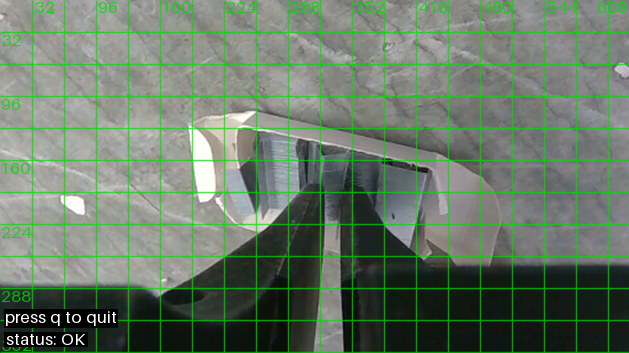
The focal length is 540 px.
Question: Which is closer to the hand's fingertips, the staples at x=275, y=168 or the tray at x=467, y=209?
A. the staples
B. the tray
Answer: A

